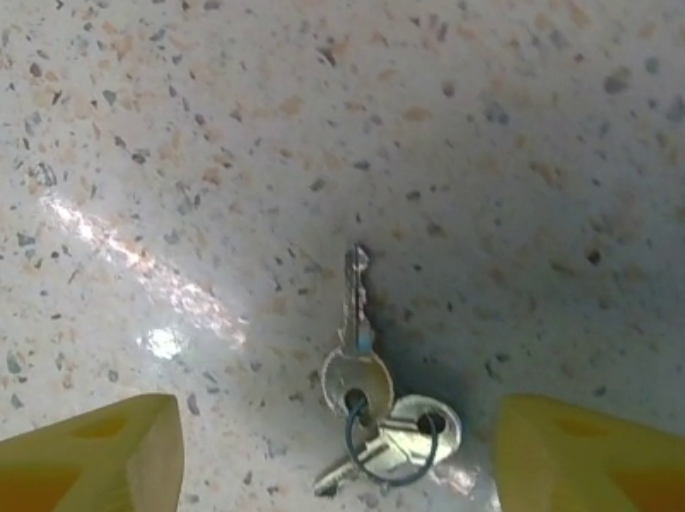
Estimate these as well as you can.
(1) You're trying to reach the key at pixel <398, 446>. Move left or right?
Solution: For alignment with the key at pixel <398, 446>, the direction of travel is right.
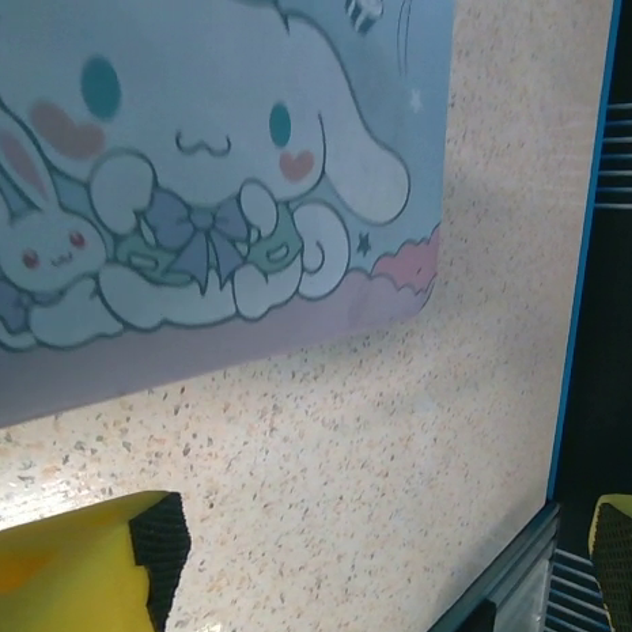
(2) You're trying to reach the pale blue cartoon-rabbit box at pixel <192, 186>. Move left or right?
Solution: For alignment with the pale blue cartoon-rabbit box at pixel <192, 186>, the direction of travel is left.
